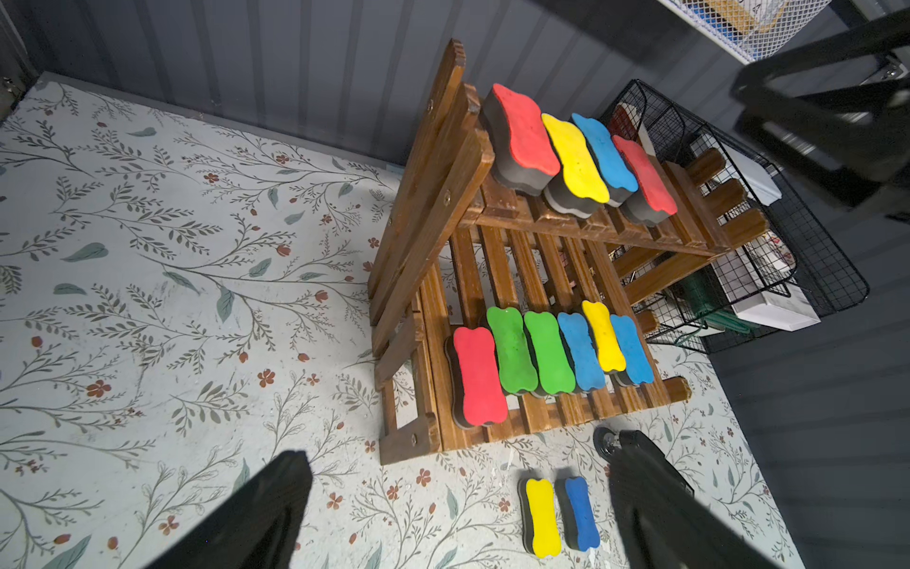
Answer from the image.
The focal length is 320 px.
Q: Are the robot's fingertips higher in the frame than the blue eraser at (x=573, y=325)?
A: No.
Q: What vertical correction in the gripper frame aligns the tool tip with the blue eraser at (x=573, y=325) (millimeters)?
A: In the end effector's frame, the vertical correction needed to align with the blue eraser at (x=573, y=325) is 81 mm down.
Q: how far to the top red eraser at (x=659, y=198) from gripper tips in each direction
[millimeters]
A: Estimate: 146 mm to the right, 37 mm up and 167 mm forward.
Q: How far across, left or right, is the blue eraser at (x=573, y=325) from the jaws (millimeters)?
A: Estimate: 114 mm to the right.
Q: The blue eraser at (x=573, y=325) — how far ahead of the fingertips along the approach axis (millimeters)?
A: Roughly 194 mm.
